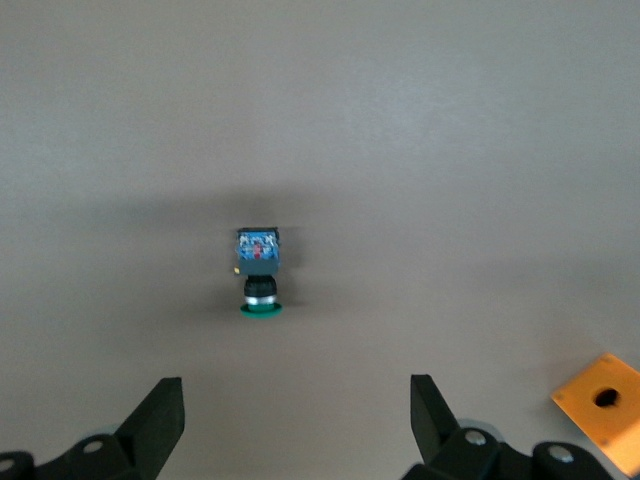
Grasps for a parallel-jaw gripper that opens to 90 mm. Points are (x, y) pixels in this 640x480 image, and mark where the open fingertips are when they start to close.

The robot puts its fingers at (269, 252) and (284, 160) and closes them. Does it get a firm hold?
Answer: No

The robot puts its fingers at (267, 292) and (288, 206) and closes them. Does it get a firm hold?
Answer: Yes

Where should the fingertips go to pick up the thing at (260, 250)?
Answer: [[230, 247], [293, 247]]

